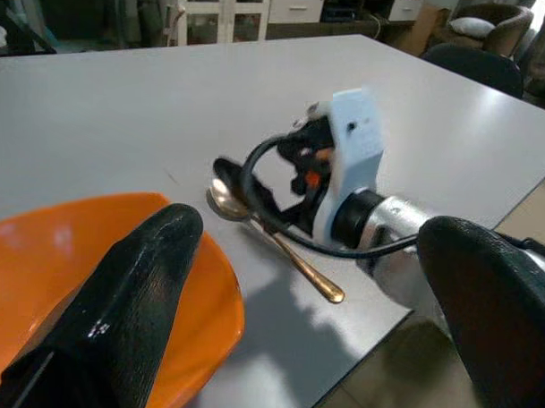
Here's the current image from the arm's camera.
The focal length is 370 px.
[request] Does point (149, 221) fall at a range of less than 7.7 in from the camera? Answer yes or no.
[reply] yes
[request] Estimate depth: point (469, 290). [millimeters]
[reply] ~79 mm
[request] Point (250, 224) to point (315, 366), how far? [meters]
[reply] ~0.16 m
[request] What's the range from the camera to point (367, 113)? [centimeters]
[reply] ~24 cm
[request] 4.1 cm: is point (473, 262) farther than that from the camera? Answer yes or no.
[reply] yes
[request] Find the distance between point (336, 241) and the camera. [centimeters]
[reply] ~27 cm
